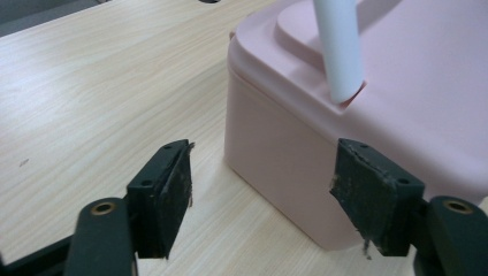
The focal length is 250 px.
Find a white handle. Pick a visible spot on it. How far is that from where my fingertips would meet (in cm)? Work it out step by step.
Where the fingertips would meet: at (266, 152), depth ≈ 11.2 cm
White handle: at (341, 52), depth ≈ 10.5 cm
Forward = object depth − fingertip depth = 10.5 − 11.2 = -0.7 cm
Right of the fingertips ≈ 3.1 cm
Down from the fingertips ≈ -4.3 cm
Total distance = √(forward² + right² + down²) = √((-0.7)² + 3.1² + (-4.3)²) = 5.3 cm
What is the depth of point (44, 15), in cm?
138.7
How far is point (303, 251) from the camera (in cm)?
21.8
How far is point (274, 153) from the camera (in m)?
0.18
